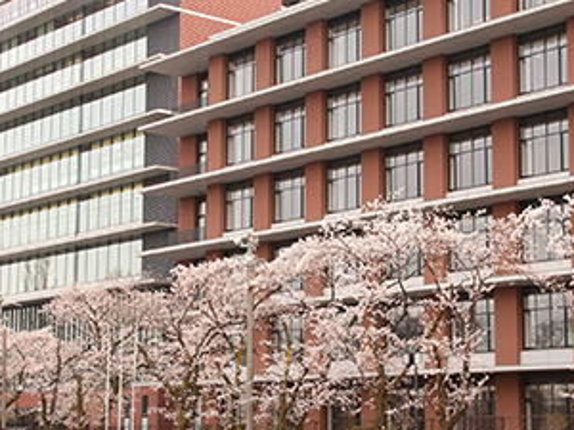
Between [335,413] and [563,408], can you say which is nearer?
[563,408]

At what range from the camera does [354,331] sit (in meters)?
61.7

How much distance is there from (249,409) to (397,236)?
11.8 meters

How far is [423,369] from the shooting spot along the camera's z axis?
64.9m

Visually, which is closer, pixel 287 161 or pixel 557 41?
pixel 557 41

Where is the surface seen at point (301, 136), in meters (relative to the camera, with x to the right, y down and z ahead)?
(0.99, -5.39, 77.87)

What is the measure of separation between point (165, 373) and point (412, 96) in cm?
2578

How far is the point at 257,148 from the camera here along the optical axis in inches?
3137

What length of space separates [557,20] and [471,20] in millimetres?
6042

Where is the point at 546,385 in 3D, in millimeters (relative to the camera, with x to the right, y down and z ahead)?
(14240, 9352, 61918)

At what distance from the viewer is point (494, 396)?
63908 mm

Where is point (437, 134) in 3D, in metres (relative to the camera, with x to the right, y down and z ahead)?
(9.09, -4.86, 68.33)

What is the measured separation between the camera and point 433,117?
2685 inches

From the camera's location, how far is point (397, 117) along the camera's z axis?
71742 millimetres

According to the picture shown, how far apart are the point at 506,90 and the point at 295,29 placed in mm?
19546

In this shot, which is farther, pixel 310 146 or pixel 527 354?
pixel 310 146

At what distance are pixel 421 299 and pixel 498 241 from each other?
10.2 meters

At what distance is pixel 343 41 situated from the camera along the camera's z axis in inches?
2975

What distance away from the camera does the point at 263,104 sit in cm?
7986

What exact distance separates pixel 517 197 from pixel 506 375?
9996 mm

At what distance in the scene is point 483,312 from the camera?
6498cm
